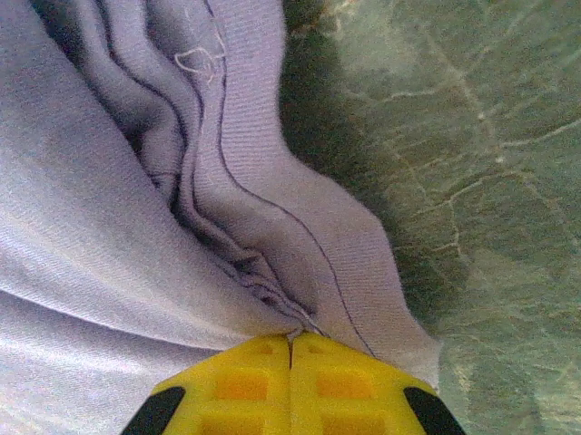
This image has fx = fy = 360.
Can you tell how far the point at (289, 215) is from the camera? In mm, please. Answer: 72
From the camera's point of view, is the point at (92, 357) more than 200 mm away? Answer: no
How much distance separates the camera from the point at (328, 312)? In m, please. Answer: 0.080
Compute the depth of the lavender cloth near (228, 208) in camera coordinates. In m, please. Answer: 0.074
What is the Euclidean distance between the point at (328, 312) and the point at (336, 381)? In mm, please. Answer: 15
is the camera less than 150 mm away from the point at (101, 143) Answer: yes
